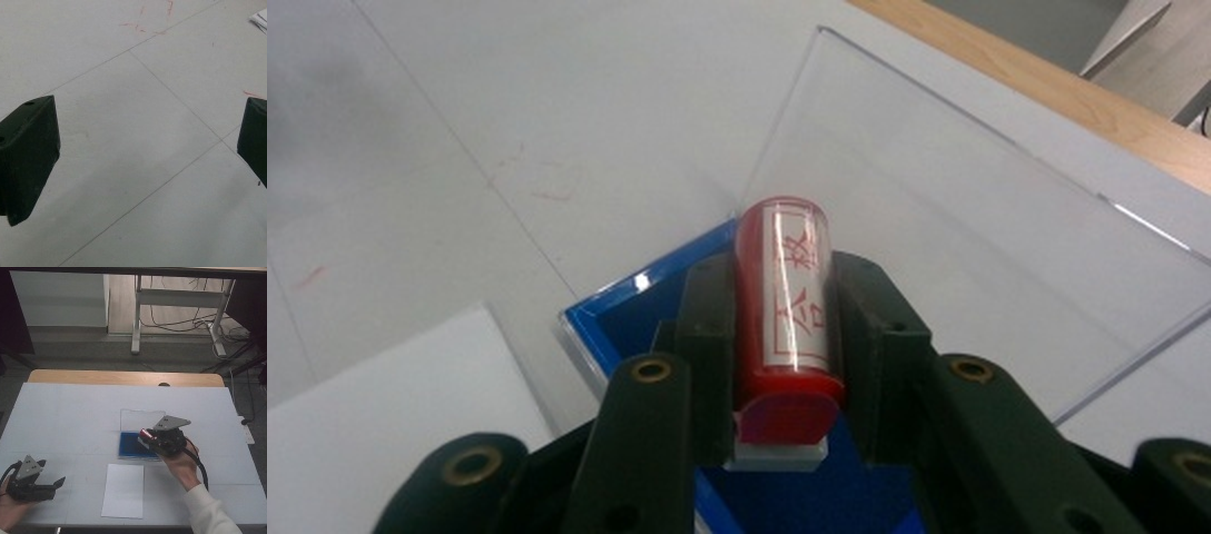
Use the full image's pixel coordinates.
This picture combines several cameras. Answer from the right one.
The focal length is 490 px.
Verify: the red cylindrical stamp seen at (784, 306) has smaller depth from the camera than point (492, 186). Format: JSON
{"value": true}
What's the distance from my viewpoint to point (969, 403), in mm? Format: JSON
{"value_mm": 63}
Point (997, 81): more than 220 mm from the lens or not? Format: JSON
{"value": true}
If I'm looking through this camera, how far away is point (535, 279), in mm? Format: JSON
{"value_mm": 207}
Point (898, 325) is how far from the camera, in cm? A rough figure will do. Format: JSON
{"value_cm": 8}
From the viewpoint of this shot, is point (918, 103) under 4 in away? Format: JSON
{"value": false}
